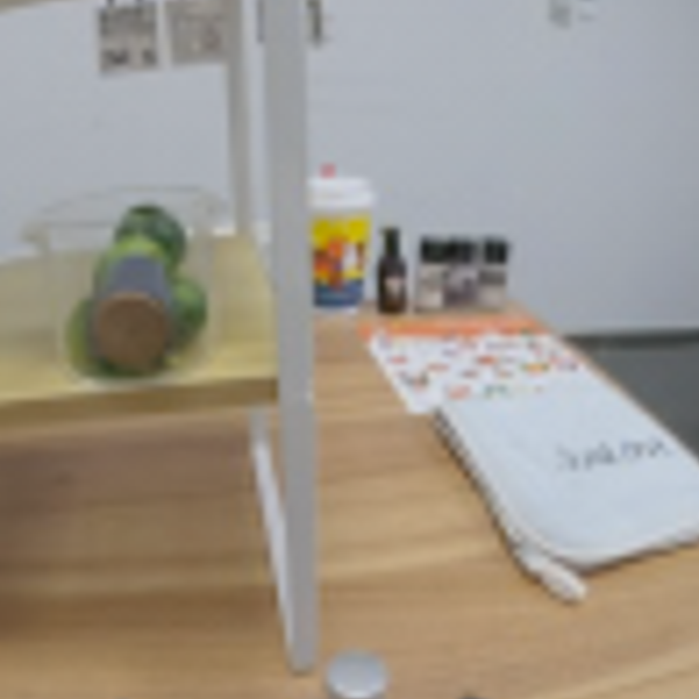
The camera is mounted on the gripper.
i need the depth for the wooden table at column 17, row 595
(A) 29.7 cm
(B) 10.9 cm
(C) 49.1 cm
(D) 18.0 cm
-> (A) 29.7 cm
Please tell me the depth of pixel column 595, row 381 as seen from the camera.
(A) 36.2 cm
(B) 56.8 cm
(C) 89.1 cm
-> (B) 56.8 cm
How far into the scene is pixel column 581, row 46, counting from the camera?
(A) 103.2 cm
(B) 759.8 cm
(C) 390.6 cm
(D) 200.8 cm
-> (D) 200.8 cm
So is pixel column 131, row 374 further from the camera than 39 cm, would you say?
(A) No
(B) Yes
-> (A) No
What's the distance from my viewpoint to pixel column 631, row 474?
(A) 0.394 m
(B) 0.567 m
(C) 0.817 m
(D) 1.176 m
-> (A) 0.394 m
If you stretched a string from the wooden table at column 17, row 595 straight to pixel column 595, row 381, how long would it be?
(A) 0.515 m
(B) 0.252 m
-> (A) 0.515 m
